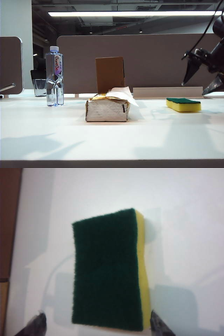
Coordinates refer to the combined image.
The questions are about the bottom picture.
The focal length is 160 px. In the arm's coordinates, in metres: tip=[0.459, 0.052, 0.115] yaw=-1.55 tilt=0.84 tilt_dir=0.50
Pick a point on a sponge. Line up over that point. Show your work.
Sponge: at (108, 273)
Going straight down, the gripper lands at: (127, 304)
Offset right in the image ≈ -0.018 m
Offset up in the image ≈ 0.025 m
Image right, in the arm's axes = (cos(yaw), sin(yaw)) = (cos(-1.55), sin(-1.55)) = (0.021, -1.000)
Image up, in the arm's axes = (-sin(yaw), cos(yaw)) = (1.000, 0.021)
Move = offset right * image right + offset up * image up = -0.018 * (0.021, -1.000) + 0.025 * (1.000, 0.021) = (0.025, 0.019) m
Goal = tip + move = (0.459, 0.052) + (0.025, 0.019) = (0.484, 0.071) m
Length of the move = sqrt(0.025^2 + 0.019^2) = 0.031 m
Lined up already (within 0.02 m)? 0.031 >= 0.02, so no
